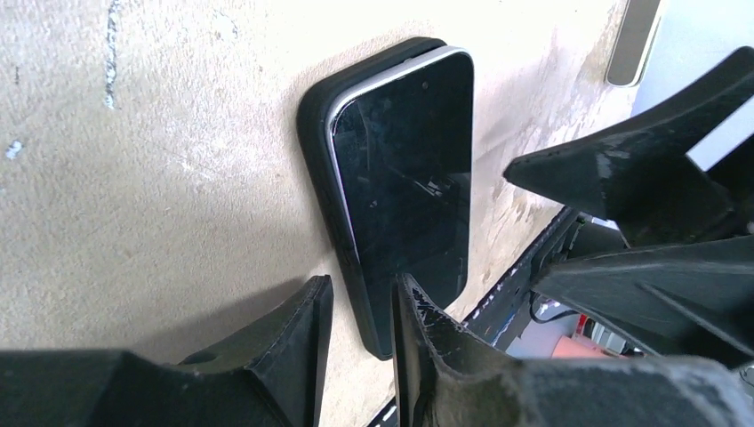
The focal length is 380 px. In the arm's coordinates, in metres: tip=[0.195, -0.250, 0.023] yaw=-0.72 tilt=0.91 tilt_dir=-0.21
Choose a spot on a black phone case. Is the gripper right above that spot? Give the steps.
Black phone case: at (314, 133)
Where the gripper would land: (341, 270)
Error right in the picture: about -0.013 m
Error up in the picture: about 0.059 m
Picture right, in the arm's axes = (cos(yaw), sin(yaw)) = (cos(-0.72), sin(-0.72)) = (0.752, -0.659)
Picture up, in the arm's axes = (-sin(yaw), cos(yaw)) = (0.659, 0.752)
Move = error right * picture right + error up * picture up = -0.013 * (0.752, -0.659) + 0.059 * (0.659, 0.752) = (0.029, 0.053) m
New position = tip + move = (0.195, -0.250) + (0.029, 0.053) = (0.224, -0.197) m
Distance to move = sqrt(0.029^2 + 0.053^2) = 0.060 m
Lined up (within 0.02 m)? 0.060 >= 0.02, so no
